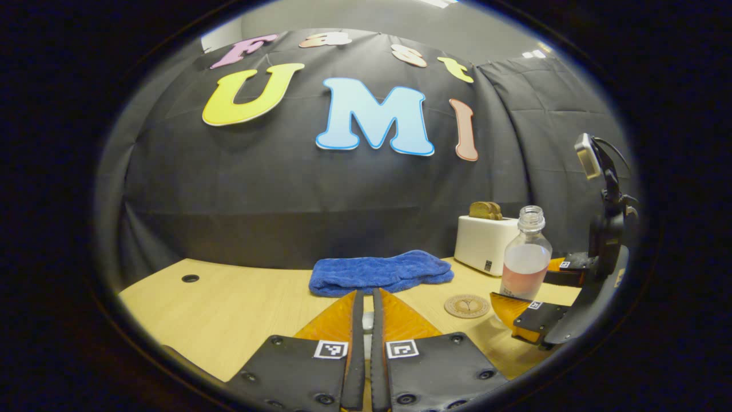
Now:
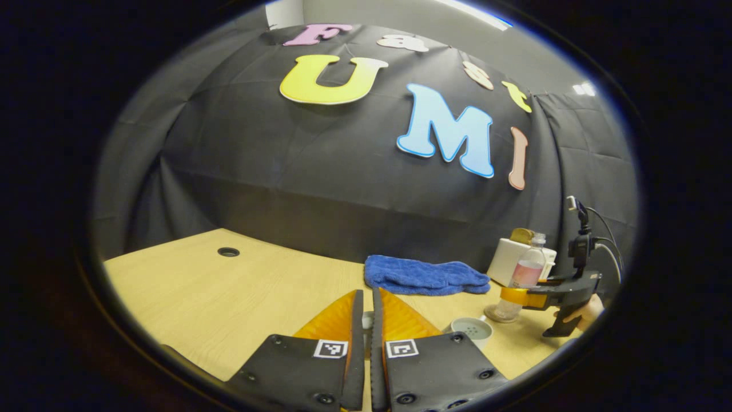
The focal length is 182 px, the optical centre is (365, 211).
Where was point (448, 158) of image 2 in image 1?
[376, 144]
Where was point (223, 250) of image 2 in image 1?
[187, 278]
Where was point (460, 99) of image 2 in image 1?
[385, 82]
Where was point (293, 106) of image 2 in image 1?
[216, 130]
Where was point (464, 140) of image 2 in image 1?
[392, 123]
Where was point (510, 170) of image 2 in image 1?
[456, 143]
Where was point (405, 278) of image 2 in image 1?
[346, 280]
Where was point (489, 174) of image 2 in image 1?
[429, 151]
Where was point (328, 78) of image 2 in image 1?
[245, 94]
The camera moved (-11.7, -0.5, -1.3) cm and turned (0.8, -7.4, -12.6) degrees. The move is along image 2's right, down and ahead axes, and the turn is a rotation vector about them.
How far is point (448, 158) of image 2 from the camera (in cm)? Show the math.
Same point in image 1: (376, 144)
Lens distortion: too large to triangulate
Estimated depth ≈ 52.0 cm
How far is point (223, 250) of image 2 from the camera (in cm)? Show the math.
Same point in image 1: (187, 278)
Lens distortion: too large to triangulate
Estimated depth ≈ 33.3 cm
